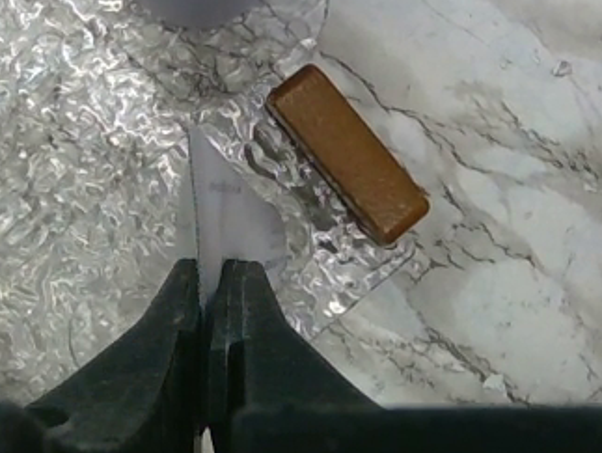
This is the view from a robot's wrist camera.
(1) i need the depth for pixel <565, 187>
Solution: 12.2 in
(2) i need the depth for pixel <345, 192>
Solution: 8.8 in
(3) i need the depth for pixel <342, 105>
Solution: 8.8 in
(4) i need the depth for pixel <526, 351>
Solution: 12.0 in
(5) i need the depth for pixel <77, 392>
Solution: 3.2 in
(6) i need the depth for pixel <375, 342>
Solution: 11.8 in
